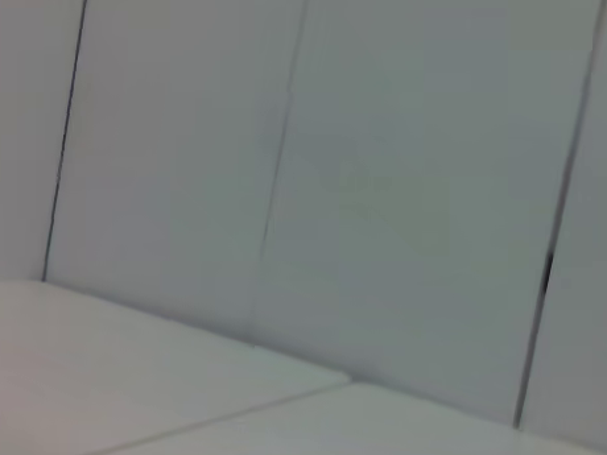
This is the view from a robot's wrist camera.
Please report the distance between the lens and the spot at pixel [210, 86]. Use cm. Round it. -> 110
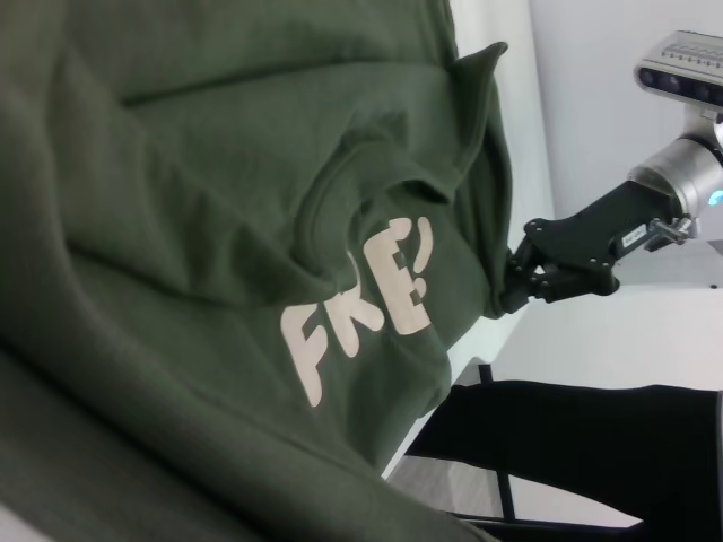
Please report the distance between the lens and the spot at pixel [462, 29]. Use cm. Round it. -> 56
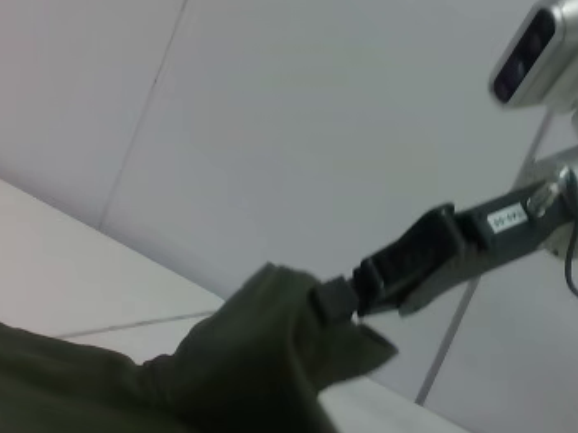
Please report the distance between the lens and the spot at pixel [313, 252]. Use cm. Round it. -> 94
